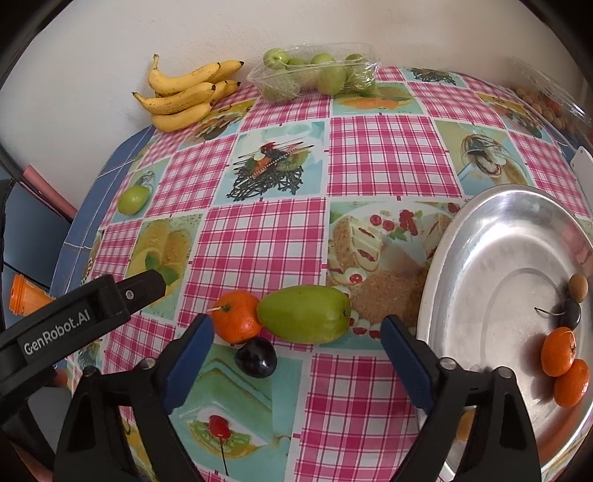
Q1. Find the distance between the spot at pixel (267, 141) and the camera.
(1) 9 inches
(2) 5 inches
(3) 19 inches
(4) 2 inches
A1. (1)

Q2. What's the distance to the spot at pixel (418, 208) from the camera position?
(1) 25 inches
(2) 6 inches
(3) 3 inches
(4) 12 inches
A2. (2)

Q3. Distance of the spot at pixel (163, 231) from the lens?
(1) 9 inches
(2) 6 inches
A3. (1)

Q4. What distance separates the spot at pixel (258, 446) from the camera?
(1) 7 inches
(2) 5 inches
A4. (2)

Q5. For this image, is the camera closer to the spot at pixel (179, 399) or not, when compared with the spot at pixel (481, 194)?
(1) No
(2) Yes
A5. (2)

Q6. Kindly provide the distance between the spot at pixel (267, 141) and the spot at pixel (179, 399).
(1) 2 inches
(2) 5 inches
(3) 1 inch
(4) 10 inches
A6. (4)

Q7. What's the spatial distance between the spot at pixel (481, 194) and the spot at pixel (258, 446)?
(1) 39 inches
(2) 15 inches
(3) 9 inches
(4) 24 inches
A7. (3)

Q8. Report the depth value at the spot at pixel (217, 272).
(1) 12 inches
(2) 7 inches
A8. (2)

